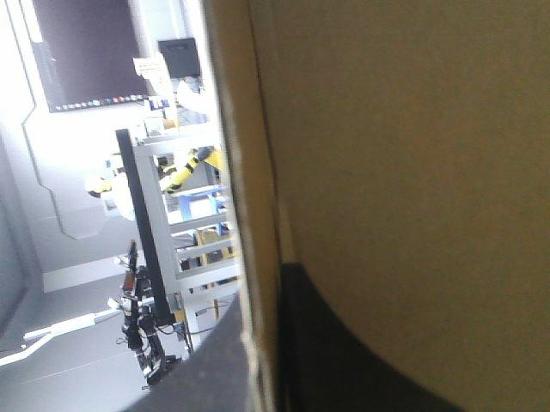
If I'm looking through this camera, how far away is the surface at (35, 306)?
524.3 cm
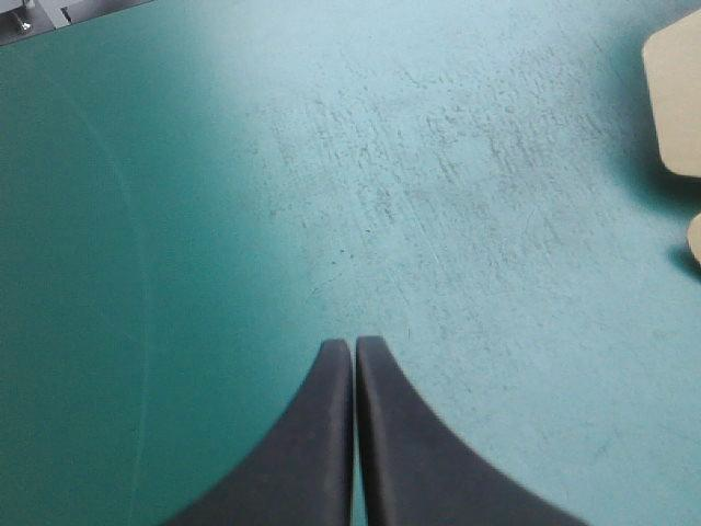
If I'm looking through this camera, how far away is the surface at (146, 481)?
40.1 cm
